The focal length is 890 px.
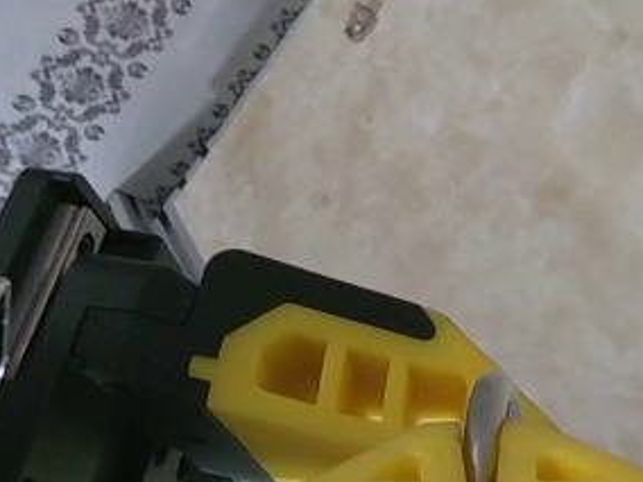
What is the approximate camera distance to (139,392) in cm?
14.6

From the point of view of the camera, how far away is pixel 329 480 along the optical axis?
0.081 m

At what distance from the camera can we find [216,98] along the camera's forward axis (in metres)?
0.728

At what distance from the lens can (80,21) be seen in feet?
2.134

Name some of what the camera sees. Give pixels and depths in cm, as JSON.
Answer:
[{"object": "key", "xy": [372, 5], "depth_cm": 57.1}]

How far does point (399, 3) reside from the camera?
55.0cm

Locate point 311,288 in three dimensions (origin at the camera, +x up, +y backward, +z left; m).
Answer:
(-0.008, -0.152, 0.001)

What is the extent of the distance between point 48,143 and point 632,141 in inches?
18.05

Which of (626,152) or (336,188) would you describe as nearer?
(626,152)

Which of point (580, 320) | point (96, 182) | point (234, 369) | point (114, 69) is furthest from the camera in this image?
point (96, 182)

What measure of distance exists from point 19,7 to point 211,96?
158 mm

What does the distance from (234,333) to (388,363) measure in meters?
0.025

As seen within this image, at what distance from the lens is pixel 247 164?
61.7cm

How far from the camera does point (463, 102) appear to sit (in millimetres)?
483

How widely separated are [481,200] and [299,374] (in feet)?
1.029

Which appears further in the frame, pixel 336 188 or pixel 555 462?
pixel 336 188

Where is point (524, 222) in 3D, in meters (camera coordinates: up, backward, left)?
(0.008, -0.427, -0.099)

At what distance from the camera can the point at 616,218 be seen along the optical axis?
1.274 ft
